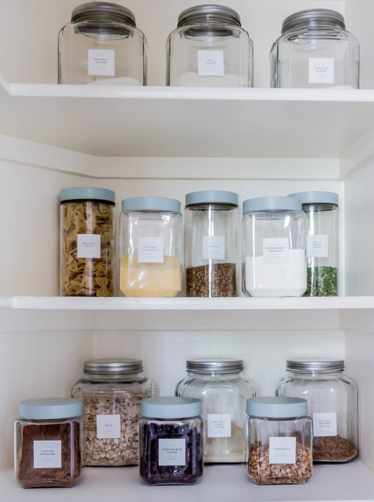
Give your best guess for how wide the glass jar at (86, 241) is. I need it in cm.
About 10.5 centimetres.
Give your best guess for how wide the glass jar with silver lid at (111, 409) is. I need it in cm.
About 13.8 centimetres.
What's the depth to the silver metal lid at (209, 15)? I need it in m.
1.493 metres from the camera.
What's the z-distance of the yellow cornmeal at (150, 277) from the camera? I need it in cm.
Somewhere near 147.6 centimetres.
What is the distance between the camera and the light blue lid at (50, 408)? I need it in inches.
56.1 inches from the camera.
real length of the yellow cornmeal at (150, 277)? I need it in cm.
Somewhere around 11.1 centimetres.
